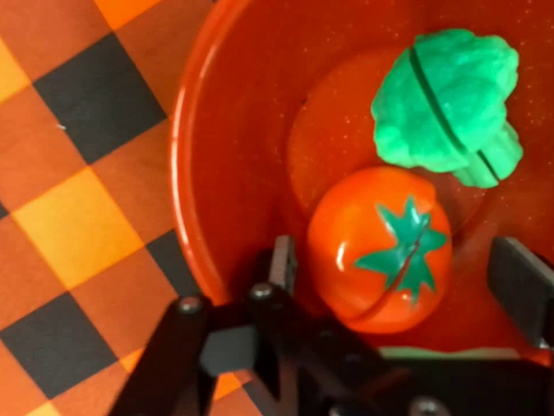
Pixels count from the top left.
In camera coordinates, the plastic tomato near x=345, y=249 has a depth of 15.3 centimetres.
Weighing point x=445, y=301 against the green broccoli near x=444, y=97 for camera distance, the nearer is the green broccoli near x=444, y=97.
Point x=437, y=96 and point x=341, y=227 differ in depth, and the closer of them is point x=437, y=96.
